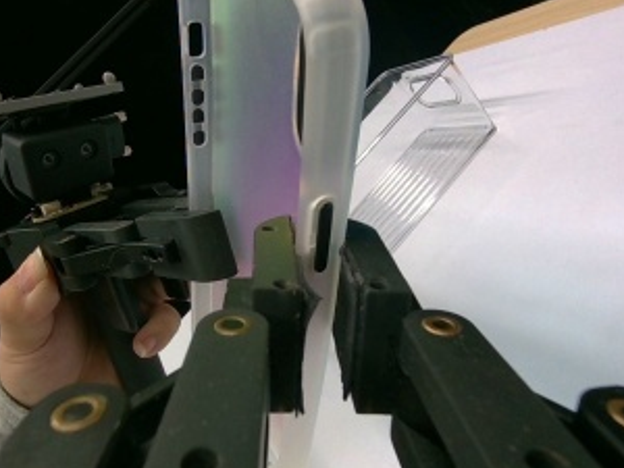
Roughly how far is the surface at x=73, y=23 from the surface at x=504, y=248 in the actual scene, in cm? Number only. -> 85
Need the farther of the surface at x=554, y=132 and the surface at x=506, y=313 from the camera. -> surface at x=554, y=132
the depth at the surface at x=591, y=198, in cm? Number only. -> 26
